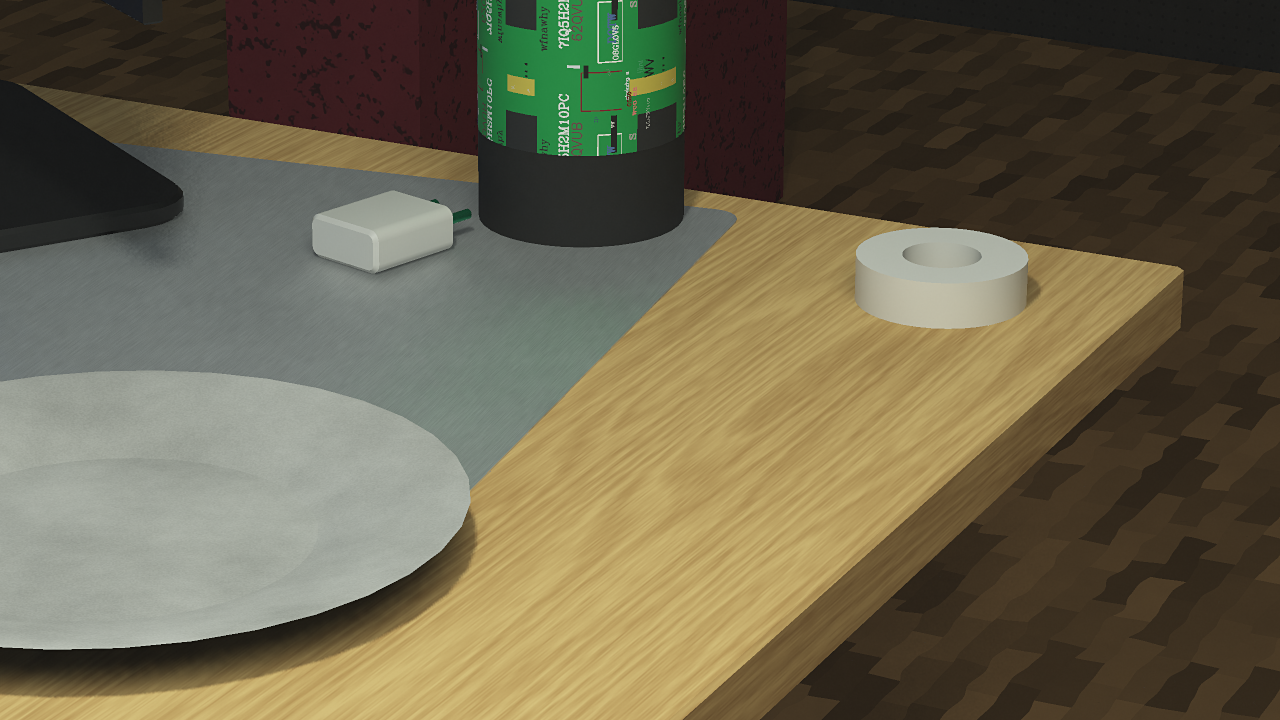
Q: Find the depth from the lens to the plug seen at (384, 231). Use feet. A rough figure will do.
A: 5 feet
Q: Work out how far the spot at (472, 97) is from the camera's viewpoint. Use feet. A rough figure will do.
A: 11 feet
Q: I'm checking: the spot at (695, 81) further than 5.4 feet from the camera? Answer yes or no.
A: yes
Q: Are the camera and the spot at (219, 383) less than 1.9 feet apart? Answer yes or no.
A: no
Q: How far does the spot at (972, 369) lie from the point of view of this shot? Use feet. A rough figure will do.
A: 5 feet
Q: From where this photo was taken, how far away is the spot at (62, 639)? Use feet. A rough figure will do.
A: 4 feet
